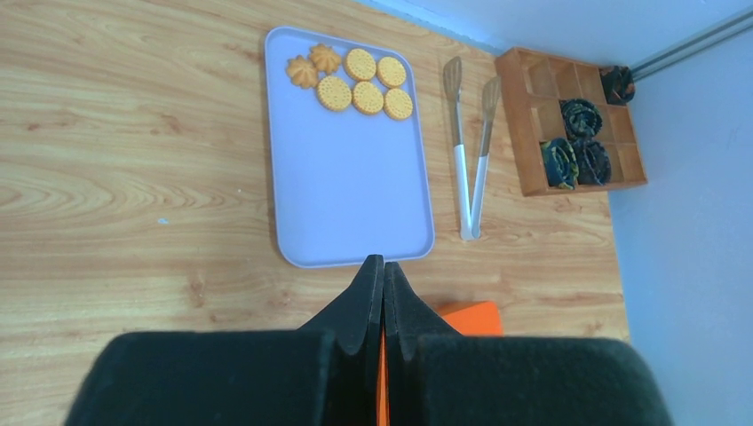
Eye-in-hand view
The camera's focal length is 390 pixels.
Q1. To push the wooden organiser seen at [544, 79] off the nearer of the photo's left and right edges, which side of it do I poke, left or right?
A1. left

Q2. Which image half, left or right, should the arm drop a lid in so it is on the other side from the wooden organiser seen at [544, 79]?
A2. left

